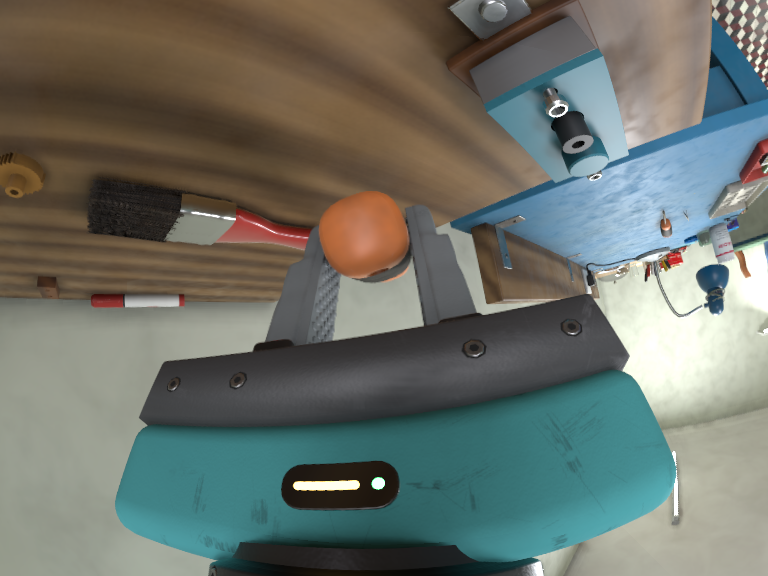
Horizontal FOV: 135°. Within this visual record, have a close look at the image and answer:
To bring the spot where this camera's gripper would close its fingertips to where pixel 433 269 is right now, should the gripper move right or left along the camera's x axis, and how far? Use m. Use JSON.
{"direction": "right", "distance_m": 0.021}

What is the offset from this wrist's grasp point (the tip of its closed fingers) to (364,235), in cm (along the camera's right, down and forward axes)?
(-0.1, 0.8, -4.1)

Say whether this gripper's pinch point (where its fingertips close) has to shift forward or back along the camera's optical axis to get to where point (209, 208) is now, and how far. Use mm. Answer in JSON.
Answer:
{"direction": "forward", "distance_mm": 23}

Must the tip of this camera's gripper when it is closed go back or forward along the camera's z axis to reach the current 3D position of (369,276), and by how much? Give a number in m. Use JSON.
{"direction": "back", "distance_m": 0.026}

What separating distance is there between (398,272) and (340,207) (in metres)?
0.052

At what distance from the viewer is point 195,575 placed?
0.305 meters

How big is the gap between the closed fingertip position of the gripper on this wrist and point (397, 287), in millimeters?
636

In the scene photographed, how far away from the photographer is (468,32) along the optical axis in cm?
9.2

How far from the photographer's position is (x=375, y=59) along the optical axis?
0.340 feet

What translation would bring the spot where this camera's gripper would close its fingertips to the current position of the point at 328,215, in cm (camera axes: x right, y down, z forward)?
(-1.4, 0.0, -3.7)

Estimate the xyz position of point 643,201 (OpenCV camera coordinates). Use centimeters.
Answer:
(45.3, -15.1, 43.0)

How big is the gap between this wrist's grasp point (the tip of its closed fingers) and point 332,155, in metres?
0.054

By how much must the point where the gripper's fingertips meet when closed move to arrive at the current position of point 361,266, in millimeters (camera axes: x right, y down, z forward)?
(-2, 18, -39)

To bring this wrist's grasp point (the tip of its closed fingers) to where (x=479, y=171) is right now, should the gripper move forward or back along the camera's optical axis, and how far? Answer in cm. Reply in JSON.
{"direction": "forward", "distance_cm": 5.4}

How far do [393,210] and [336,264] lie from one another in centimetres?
2.8

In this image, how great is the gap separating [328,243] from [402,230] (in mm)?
26

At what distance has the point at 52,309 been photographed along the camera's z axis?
0.283 m

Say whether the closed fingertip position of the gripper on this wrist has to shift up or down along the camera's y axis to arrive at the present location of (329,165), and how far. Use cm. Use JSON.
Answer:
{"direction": "up", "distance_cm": 4.4}

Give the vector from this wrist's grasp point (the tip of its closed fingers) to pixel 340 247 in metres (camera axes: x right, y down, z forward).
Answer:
(-0.010, 0.012, -0.039)

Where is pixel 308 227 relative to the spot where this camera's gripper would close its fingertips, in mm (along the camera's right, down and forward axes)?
(-56, -24, 107)
